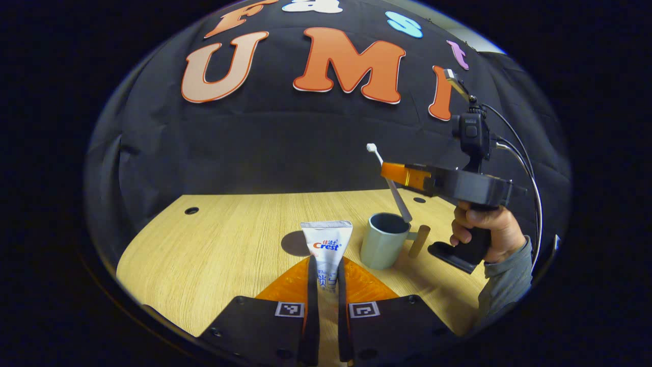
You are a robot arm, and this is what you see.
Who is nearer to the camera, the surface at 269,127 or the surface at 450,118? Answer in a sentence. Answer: The surface at 269,127 is closer.
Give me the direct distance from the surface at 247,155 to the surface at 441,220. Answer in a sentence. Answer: It comes to 69.8 centimeters.
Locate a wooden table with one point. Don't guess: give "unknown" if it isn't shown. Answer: 214,239
